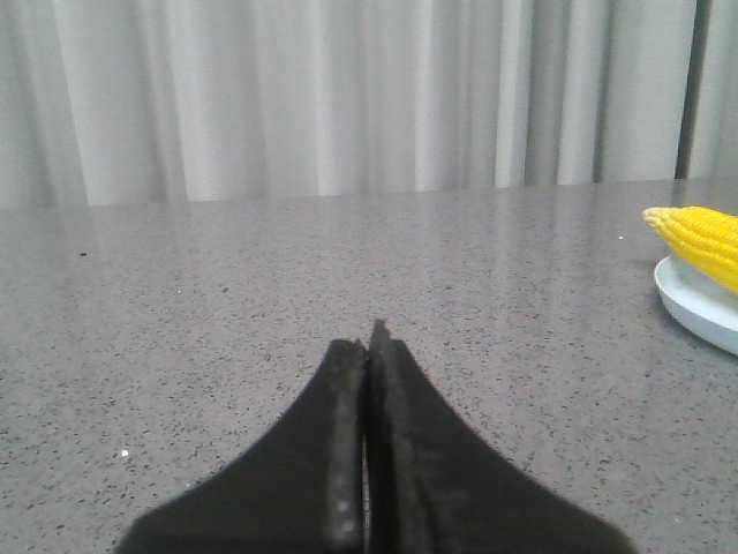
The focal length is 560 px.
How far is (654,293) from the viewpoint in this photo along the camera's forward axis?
16.21 inches

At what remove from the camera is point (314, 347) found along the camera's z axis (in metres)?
0.354

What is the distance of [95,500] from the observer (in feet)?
0.778

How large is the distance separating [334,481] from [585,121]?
2.507ft

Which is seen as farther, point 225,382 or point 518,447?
point 225,382

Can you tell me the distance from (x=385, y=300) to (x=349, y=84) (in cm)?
39.0

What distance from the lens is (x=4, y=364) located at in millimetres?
350

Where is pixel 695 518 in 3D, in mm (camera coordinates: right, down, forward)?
(123, 101, 215)

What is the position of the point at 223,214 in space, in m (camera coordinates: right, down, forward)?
(-0.178, -0.045, 0.687)

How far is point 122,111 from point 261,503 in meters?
0.751

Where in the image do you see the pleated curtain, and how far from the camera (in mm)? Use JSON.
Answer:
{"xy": [345, 91], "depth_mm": 718}

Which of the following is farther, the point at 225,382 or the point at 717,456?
the point at 225,382

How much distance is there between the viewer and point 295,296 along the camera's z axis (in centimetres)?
43.1

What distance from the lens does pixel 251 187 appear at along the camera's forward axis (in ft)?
2.485

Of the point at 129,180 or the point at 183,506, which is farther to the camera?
the point at 129,180

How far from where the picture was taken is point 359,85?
28.40 inches

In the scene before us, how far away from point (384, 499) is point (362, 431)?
1.4 centimetres

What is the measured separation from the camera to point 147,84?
71.7cm
